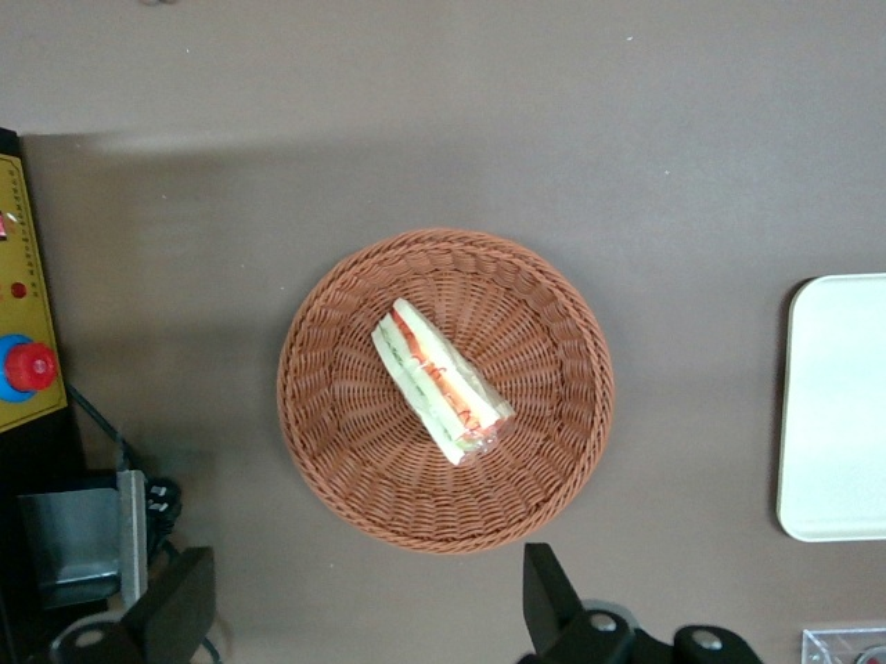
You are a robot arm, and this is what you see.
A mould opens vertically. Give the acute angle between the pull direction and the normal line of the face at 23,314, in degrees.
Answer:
86
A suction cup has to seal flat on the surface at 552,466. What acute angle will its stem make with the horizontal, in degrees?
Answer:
34
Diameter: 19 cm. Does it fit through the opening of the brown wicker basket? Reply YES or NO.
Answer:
YES
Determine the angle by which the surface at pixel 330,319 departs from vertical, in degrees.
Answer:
28
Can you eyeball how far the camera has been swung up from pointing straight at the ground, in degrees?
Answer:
8
